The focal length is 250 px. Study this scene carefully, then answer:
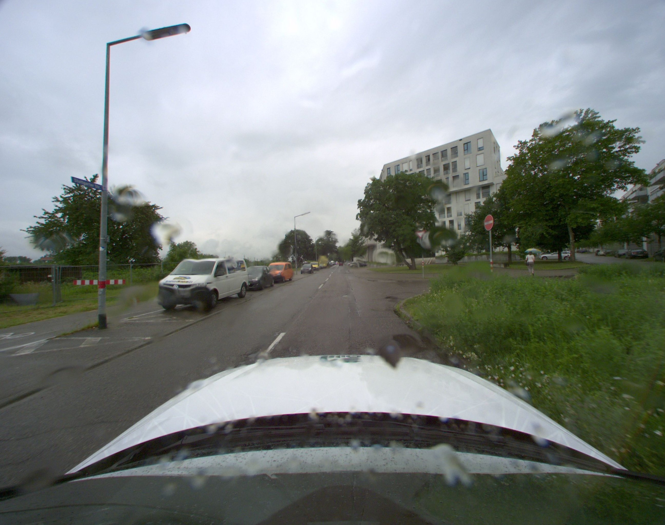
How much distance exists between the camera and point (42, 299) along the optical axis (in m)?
13.0

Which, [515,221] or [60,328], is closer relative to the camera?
[60,328]

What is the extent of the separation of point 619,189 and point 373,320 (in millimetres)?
32901

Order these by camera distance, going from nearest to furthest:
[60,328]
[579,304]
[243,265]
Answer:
[579,304] → [60,328] → [243,265]

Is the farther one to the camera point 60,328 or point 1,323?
point 1,323

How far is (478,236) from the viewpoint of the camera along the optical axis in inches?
1337

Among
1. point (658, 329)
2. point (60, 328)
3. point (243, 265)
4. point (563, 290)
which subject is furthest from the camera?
point (243, 265)

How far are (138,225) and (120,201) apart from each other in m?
3.69

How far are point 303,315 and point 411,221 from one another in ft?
79.0

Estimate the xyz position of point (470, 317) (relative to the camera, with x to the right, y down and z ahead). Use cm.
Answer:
(190, 79, 354)

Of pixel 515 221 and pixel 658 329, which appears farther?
pixel 515 221

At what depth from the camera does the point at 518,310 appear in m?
3.73

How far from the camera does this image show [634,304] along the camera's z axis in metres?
3.00

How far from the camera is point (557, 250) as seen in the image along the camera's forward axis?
34524 millimetres

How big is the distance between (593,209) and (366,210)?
2252cm

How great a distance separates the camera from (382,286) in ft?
48.8

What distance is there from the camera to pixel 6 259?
43.5 ft

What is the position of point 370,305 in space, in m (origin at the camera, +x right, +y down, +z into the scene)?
(1.18, 1.56, 8.72)

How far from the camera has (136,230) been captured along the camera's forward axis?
97.3ft

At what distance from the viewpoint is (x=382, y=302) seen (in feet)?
30.4

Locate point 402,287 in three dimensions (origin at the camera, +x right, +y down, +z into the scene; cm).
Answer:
(364, 144, 1376)

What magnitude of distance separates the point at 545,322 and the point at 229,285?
1075 cm

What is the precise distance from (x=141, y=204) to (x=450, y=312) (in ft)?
127
